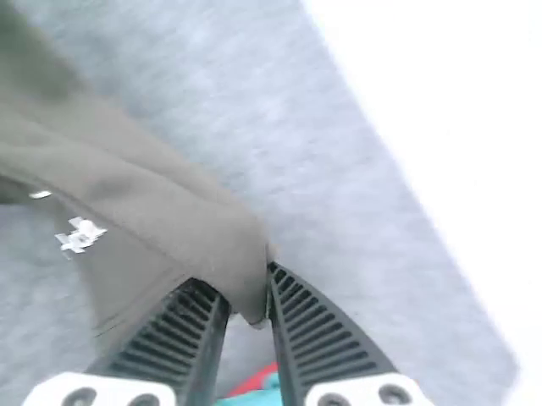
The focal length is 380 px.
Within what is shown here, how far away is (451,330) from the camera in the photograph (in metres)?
0.515

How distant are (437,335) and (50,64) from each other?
0.511 m

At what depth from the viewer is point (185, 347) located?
3.48 inches

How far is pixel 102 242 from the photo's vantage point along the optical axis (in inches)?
10.76

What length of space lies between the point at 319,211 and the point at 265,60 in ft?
0.555

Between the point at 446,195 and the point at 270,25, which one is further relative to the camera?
the point at 446,195

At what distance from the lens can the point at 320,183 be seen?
424 millimetres

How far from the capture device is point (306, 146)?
0.417 meters

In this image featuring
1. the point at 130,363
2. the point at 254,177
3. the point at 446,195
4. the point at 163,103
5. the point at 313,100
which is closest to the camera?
the point at 130,363

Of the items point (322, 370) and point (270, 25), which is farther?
point (270, 25)

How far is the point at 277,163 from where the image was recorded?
0.396 meters

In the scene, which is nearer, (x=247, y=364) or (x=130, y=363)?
(x=130, y=363)

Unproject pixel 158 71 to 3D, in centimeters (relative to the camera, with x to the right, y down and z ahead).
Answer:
(-10.7, -11.7, 34.0)

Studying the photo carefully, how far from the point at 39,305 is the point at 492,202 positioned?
49.7 cm

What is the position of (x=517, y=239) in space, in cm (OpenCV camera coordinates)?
(30.8, 4.7, 49.5)

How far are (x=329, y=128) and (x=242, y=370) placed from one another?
0.271m

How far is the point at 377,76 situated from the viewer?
0.458 m

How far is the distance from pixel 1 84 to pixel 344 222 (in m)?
0.333

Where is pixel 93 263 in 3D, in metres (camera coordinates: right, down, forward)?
(-0.133, 0.043, 0.275)

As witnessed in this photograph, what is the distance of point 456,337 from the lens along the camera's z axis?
1.700ft

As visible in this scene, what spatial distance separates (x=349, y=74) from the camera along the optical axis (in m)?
0.453

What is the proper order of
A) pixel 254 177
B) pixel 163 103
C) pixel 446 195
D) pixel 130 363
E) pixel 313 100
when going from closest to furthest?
pixel 130 363 → pixel 163 103 → pixel 254 177 → pixel 313 100 → pixel 446 195

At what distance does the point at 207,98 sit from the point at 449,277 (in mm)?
394
